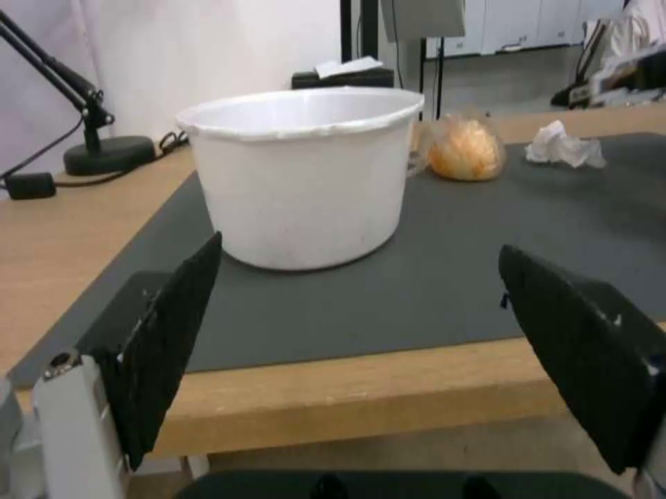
the spot at pixel (627, 229) to the spot at pixel (157, 61) straight line (cm) ... 83.6
the spot at pixel (203, 276) → the spot at pixel (362, 316) length (cm) ... 13.6
depth of the spot at pixel (483, 224) (cm) ... 32.7
depth at the spot at pixel (157, 61) (cm) ... 73.0
the spot at pixel (627, 229) minus the spot at pixel (203, 276) depth (cm) ... 18.9
range to the spot at pixel (362, 316) (cm) ... 22.6
the spot at pixel (296, 287) distance from lens (cm) ... 25.7
camera depth of the spot at pixel (254, 193) (cm) ... 23.8
